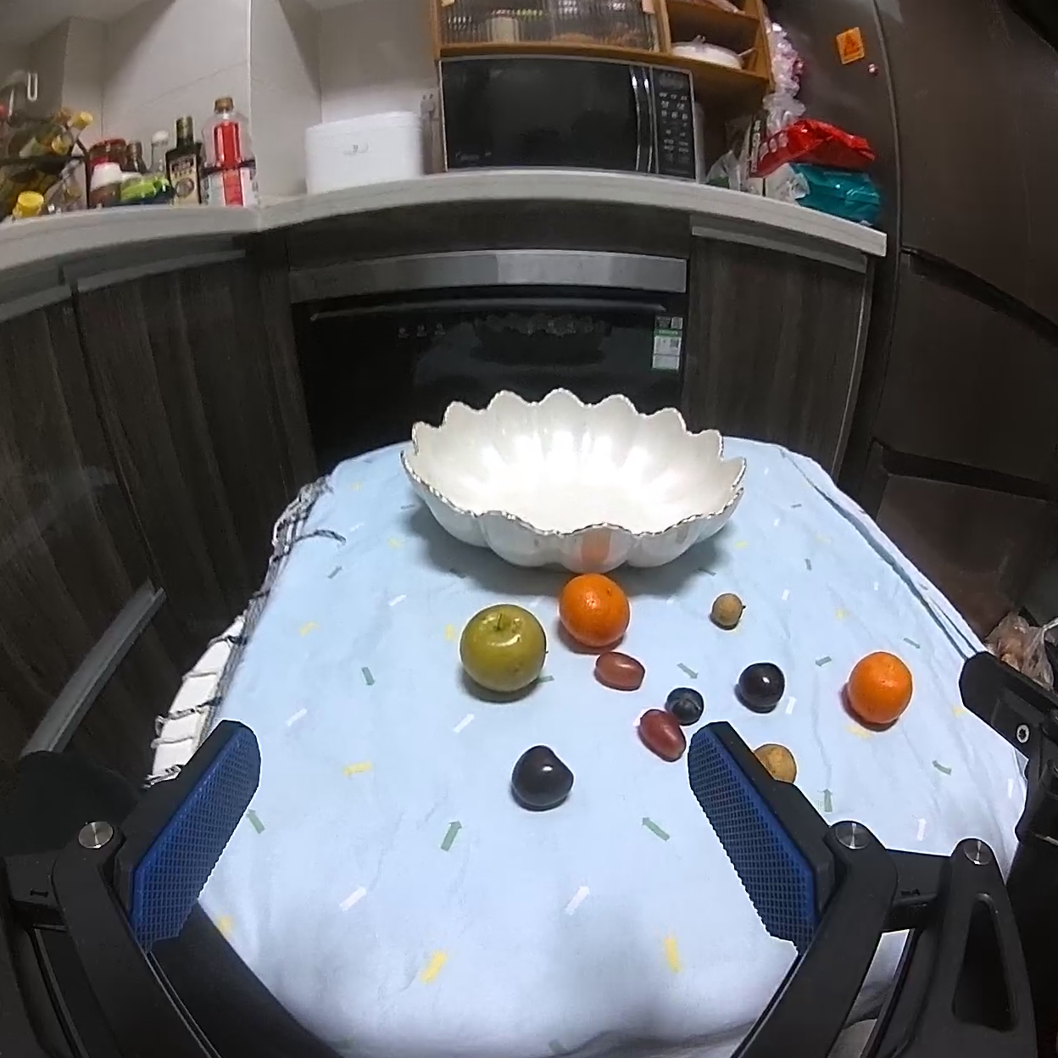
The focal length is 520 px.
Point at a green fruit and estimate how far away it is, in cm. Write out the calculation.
Pixel: (501, 641)
Endpoints: (503, 604), (503, 692)
Size in pixels = 692 - 604 = 88 px
Actual size ≈ 4.7 cm
Depth = focal length * actual size / size in pixels = 520 * 4.7 / 88 = 27.8 cm
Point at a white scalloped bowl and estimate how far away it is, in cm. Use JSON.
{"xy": [571, 484], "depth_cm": 48.2}
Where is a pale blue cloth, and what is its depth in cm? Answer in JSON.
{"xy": [609, 958], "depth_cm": 16.1}
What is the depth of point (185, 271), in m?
0.462
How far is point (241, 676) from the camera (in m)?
0.296
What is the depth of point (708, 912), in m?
0.171
